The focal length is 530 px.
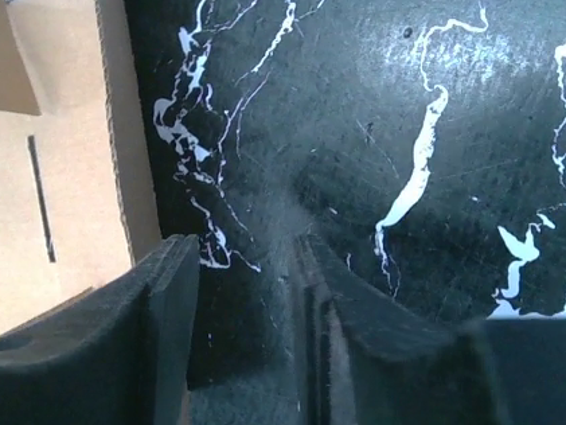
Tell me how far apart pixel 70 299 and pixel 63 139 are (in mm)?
73

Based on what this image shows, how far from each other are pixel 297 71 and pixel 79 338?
131 mm

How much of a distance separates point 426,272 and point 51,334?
12.8 cm

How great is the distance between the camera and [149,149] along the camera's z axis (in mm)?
212

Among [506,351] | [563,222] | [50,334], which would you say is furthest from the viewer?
[563,222]

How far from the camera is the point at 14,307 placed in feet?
0.851

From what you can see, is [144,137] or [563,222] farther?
[144,137]

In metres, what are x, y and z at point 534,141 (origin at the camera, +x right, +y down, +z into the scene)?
(0.074, -0.021, 0.156)

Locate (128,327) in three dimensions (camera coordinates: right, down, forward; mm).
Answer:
(-24, 18, 83)

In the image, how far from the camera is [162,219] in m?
0.216

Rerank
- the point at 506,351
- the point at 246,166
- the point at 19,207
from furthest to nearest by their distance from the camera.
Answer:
the point at 19,207 → the point at 246,166 → the point at 506,351

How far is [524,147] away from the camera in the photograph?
15.8 cm

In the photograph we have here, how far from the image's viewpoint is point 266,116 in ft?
0.620

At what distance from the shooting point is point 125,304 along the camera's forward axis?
0.090 m

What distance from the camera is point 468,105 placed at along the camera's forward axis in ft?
0.530

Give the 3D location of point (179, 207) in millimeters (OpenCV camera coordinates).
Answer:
(-42, -2, 211)

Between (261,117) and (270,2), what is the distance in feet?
0.132

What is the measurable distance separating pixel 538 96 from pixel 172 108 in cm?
12.8

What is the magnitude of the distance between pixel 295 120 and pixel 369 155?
0.095 feet

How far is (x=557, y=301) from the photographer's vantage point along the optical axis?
16.2cm

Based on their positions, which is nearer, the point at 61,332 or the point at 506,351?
the point at 506,351

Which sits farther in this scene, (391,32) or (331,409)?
(391,32)

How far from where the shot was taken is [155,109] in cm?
20.8
